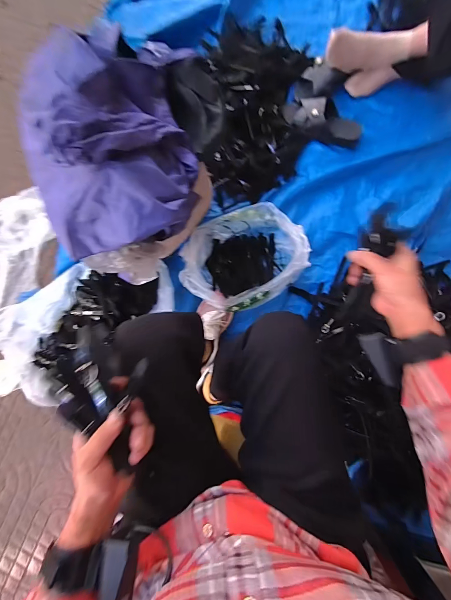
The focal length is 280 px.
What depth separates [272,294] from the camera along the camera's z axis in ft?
2.32

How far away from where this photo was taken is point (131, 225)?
1.462ft

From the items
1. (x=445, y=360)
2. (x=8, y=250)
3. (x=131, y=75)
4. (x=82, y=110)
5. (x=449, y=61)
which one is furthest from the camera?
(x=8, y=250)

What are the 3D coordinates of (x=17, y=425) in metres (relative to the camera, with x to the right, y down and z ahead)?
(-0.642, 0.388, 0.851)

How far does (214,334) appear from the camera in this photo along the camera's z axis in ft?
2.27

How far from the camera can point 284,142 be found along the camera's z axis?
80.3cm

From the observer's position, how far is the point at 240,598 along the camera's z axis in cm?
21.1

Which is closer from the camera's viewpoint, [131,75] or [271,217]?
[131,75]

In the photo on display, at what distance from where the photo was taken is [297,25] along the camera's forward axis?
2.780 feet

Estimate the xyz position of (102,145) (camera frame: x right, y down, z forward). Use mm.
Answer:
(-181, -228, 405)

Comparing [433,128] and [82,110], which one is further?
[433,128]

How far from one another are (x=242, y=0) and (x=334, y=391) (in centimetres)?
115.5

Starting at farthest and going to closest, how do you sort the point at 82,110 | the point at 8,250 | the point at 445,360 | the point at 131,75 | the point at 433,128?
1. the point at 8,250
2. the point at 433,128
3. the point at 131,75
4. the point at 82,110
5. the point at 445,360

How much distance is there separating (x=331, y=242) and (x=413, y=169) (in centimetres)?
30.3

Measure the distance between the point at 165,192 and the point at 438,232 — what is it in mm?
740

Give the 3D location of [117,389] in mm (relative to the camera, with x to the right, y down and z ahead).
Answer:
(-121, 100, 308)

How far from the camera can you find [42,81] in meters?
0.43

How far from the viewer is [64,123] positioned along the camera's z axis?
381 mm

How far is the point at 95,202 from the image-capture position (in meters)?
0.45

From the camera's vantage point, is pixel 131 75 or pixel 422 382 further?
pixel 131 75

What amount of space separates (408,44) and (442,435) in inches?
35.40

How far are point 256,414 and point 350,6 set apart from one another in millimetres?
1181

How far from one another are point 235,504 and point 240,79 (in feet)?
3.08
